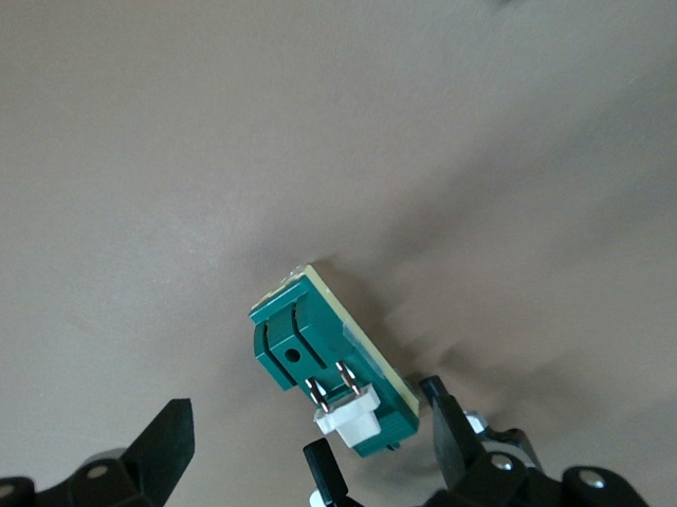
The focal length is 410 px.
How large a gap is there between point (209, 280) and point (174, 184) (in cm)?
6.5

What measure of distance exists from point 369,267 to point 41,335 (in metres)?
0.256

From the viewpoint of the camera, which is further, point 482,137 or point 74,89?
point 74,89

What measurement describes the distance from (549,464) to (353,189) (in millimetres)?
224

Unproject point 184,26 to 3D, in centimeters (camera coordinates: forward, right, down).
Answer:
(22.3, -8.6, -12.6)

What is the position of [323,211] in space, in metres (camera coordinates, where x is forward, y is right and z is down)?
(0.242, -0.011, -0.026)

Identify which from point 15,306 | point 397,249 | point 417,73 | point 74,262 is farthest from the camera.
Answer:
point 15,306

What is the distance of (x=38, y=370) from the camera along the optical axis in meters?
0.318

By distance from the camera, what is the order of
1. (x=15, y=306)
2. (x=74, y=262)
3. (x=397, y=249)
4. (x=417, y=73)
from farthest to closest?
(x=15, y=306) → (x=74, y=262) → (x=397, y=249) → (x=417, y=73)

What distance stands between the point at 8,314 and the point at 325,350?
25.7 cm

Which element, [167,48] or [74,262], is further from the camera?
[74,262]

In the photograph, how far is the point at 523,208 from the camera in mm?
223

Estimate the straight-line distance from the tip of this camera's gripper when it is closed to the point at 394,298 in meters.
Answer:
0.104

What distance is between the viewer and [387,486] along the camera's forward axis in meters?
0.298

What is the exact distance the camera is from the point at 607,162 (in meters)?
0.209

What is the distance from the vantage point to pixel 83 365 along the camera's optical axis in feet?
1.015

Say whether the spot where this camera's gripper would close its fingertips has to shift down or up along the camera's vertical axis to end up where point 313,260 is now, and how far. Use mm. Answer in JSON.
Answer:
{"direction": "up", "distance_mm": 57}

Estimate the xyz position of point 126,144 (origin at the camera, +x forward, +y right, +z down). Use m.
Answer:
(0.249, -0.132, -0.068)

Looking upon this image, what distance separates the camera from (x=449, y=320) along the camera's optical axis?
0.251 metres

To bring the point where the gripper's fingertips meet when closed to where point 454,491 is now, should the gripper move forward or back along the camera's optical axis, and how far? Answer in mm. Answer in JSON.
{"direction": "back", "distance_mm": 75}

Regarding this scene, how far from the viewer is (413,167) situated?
0.742ft

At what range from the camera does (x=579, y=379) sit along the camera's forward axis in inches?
9.80

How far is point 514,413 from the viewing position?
0.864ft

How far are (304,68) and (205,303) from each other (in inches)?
6.34

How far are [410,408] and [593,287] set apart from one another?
12.9 cm

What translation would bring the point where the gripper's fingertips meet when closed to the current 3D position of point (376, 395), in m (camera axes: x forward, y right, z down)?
(0.068, 0.031, 0.020)

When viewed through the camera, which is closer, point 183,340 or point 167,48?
point 167,48
